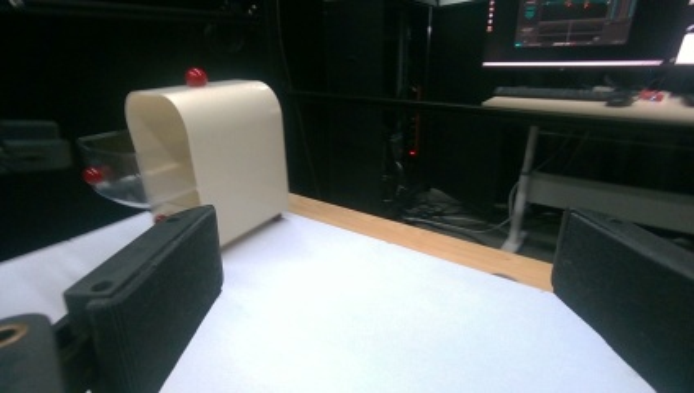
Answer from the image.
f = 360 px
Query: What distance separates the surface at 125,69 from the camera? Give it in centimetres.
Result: Approx. 118.9 centimetres
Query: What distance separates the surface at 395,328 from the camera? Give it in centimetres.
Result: Approx. 35.4 centimetres
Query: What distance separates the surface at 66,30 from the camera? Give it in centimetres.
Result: Approx. 103.6 centimetres
